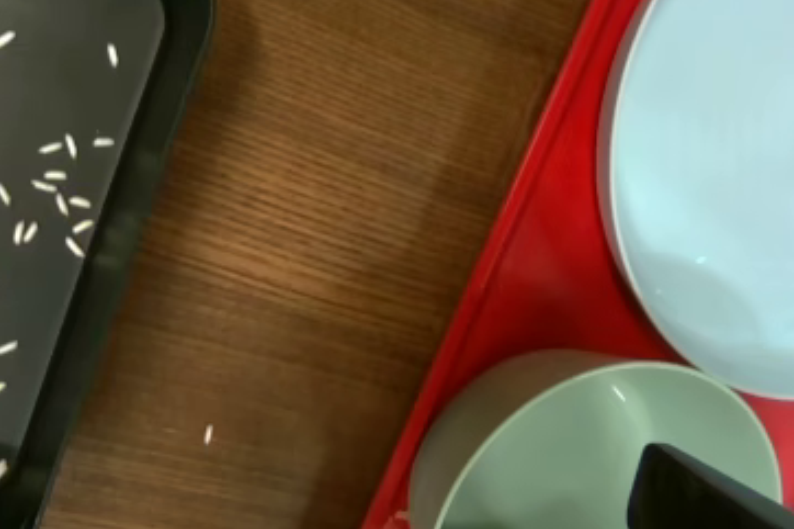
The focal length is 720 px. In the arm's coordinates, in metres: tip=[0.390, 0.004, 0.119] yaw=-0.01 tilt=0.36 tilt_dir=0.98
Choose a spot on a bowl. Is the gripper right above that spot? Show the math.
Bowl: at (527, 457)
Going straight down, the gripper lands at: (208, 274)
Offset right in the image ~ 0.111 m
Offset up in the image ~ -0.070 m
Image right, in the arm's axes = (cos(yaw), sin(yaw)) = (cos(-0.01), sin(-0.01)) = (1.000, -0.010)
Image up, in the arm's axes = (-sin(yaw), cos(yaw)) = (0.010, 1.000)
Move = offset right * image right + offset up * image up = 0.111 * (1.000, -0.010) + (-0.070) * (0.010, 1.000) = (0.110, -0.071) m
Target = tip + move = (0.390, 0.004) + (0.110, -0.071) = (0.500, -0.067) m
Length of the move = sqrt(0.110**2 + (-0.071)**2) = 0.131 m
Lined up (within 0.02 m)? 0.131 >= 0.02, so no
